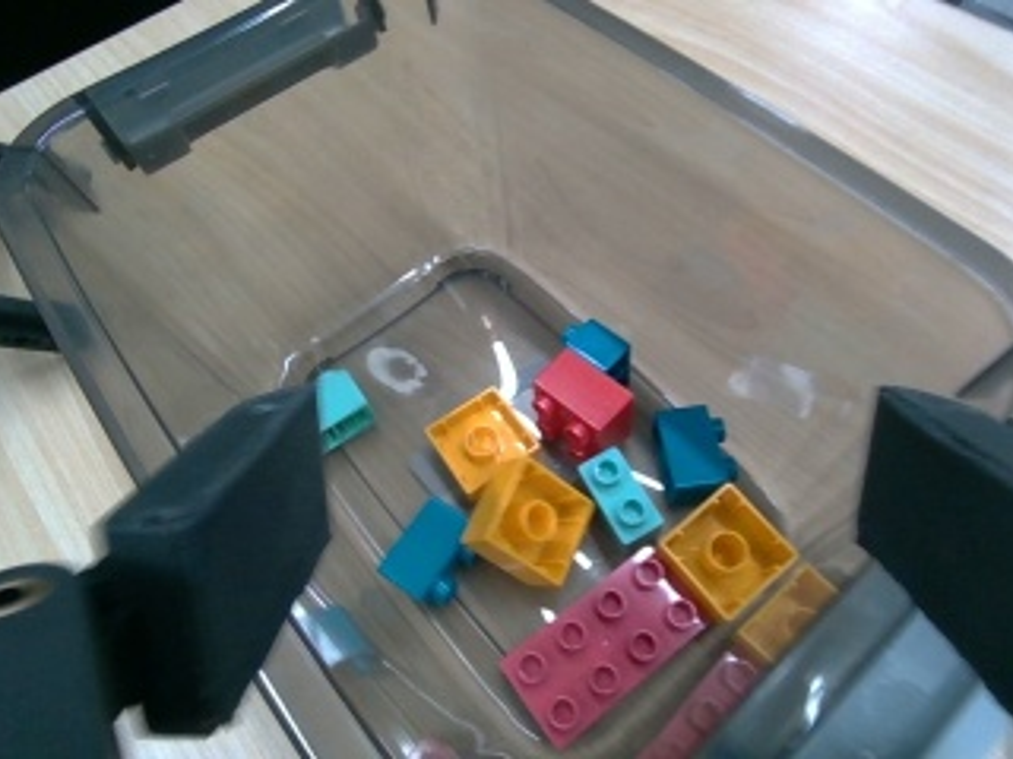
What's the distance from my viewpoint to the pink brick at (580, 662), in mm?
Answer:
Roughly 216 millimeters
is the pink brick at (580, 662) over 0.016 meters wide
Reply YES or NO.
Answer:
YES
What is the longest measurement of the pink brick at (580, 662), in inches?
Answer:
Roughly 2.3 inches
